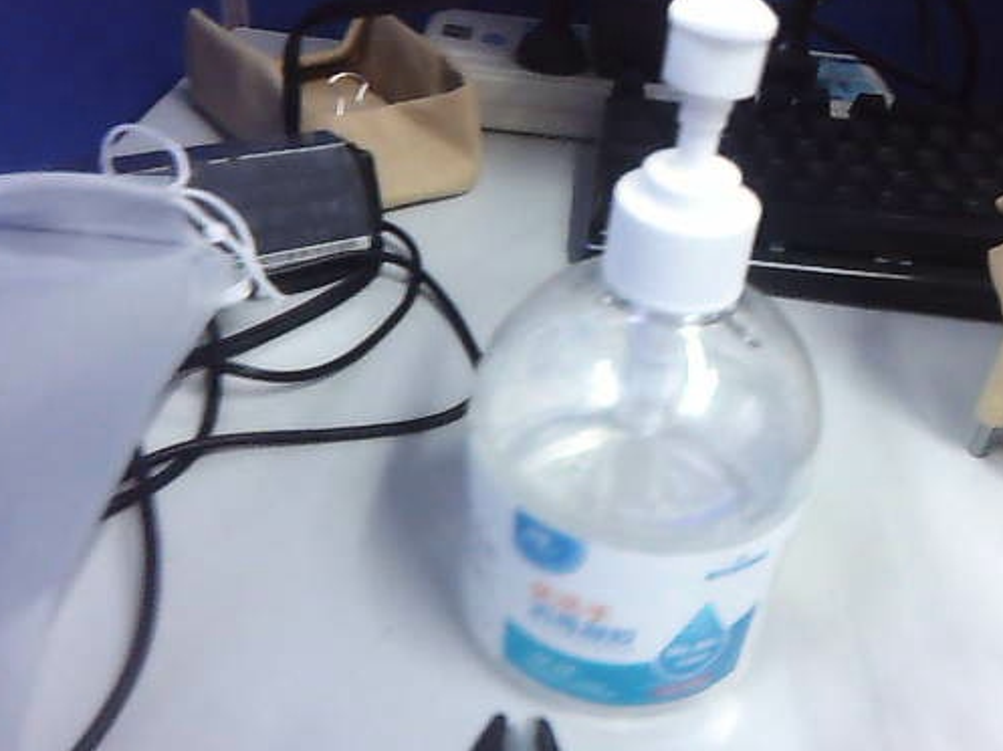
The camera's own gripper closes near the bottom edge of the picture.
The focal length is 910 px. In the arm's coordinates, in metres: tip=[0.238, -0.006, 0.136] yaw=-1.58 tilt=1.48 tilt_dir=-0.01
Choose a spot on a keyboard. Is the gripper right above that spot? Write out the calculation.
Keyboard: pixel (854, 182)
Going straight down, the gripper lands: below the picture
Offset right in the picture ≈ 0.124 m
Offset up in the picture ≈ 0.344 m
Picture right, in the arm's axes = (cos(yaw), sin(yaw)) = (cos(-1.58), sin(-1.58)) = (-0.009, -1.000)
Picture up, in the arm's axes = (-sin(yaw), cos(yaw)) = (1.000, -0.009)
Move = offset right × picture right + offset up × picture up = 0.124 × (-0.009, -1.000) + 0.344 × (1.000, -0.009) = (0.343, -0.127) m
Goal = tip + move = (0.238, -0.006) + (0.343, -0.127) = (0.581, -0.133) m
Length of the move = √(0.343² + (-0.127)²) = 0.366 m
Lined up (within 0.02 m)? 0.366 ≥ 0.02, so no
